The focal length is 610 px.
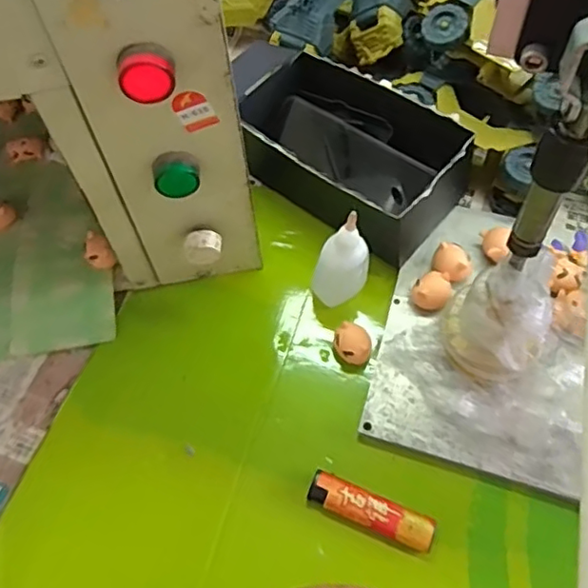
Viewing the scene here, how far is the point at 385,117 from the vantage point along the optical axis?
1.617 feet

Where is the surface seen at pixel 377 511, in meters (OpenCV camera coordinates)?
(0.052, 0.133, 0.404)

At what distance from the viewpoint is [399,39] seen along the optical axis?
1.724 feet

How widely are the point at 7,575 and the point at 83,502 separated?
56 mm

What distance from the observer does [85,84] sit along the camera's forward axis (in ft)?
0.992

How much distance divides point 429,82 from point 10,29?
1.161 ft

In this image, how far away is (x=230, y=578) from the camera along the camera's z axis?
1.308 feet

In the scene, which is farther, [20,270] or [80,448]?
[20,270]

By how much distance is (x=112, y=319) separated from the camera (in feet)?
1.569

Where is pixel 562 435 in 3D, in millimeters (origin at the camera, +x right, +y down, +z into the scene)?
(174, 88, 411)

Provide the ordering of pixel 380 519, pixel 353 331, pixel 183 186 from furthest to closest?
pixel 353 331 → pixel 380 519 → pixel 183 186

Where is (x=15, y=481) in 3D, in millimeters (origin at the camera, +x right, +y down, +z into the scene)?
(-188, 124, 433)

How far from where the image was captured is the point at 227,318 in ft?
1.566

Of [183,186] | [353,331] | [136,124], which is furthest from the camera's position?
[353,331]

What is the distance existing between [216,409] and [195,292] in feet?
0.318

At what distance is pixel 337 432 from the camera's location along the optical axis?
43.3cm

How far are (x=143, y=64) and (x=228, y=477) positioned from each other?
0.271m

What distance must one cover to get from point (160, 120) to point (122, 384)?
20.9cm

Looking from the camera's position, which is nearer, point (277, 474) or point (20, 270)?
point (277, 474)

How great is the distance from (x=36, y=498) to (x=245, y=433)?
0.465ft

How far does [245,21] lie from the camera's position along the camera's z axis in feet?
1.952

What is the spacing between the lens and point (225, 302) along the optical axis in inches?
19.07

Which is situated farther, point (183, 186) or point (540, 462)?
point (540, 462)
